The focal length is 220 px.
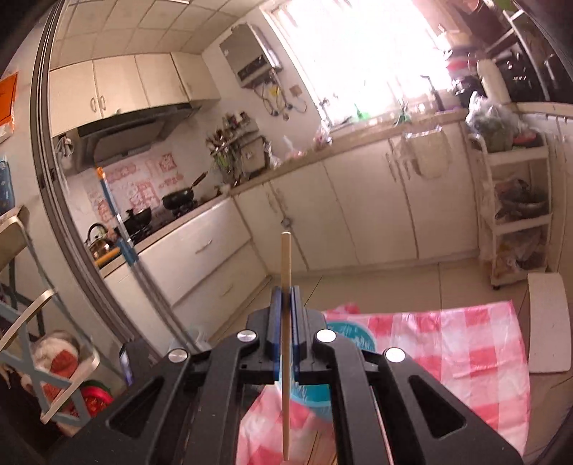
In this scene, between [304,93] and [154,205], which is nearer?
[304,93]

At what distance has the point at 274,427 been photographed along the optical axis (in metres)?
0.289

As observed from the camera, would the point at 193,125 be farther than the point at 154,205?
Yes

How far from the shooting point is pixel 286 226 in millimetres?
1380

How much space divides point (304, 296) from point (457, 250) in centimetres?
97.5

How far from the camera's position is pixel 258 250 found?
5.398ft

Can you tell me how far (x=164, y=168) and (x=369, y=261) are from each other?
1776mm

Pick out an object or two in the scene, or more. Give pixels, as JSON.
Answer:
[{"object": "single pale wooden chopstick", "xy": [286, 322]}]

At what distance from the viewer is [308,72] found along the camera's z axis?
51.92 inches

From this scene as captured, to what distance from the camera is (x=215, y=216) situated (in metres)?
1.350

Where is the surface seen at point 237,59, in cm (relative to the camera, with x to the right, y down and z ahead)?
(-38.3, -142.2, 127.8)

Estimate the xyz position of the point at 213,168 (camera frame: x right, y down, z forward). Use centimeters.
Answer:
(-69.7, -67.5, 194.3)

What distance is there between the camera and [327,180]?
3.692ft

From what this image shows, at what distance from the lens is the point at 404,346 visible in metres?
0.344

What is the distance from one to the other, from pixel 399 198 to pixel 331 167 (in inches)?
15.14

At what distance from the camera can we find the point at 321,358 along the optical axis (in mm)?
73

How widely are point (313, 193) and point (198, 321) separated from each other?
100.0cm
